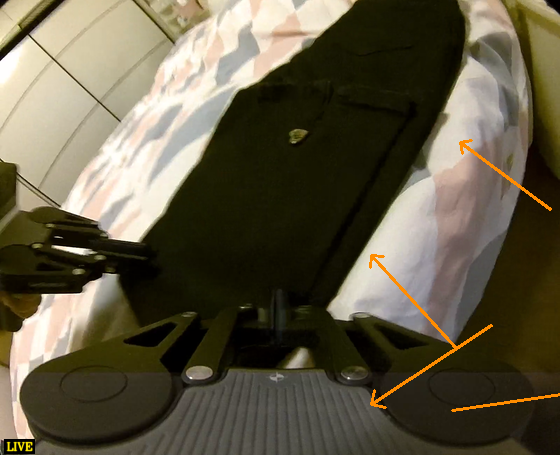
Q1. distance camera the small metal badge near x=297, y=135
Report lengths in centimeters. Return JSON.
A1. {"estimate_cm": 21.4}

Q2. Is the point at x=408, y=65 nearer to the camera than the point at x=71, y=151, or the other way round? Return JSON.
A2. {"estimate": "point at x=408, y=65"}

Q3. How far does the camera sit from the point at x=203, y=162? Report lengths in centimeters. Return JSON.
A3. {"estimate_cm": 27.4}

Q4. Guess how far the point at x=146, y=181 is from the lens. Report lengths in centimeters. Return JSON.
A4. {"estimate_cm": 37.2}

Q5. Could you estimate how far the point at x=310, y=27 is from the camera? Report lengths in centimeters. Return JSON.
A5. {"estimate_cm": 35.3}

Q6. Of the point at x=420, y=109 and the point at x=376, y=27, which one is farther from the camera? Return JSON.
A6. {"estimate": "point at x=376, y=27"}

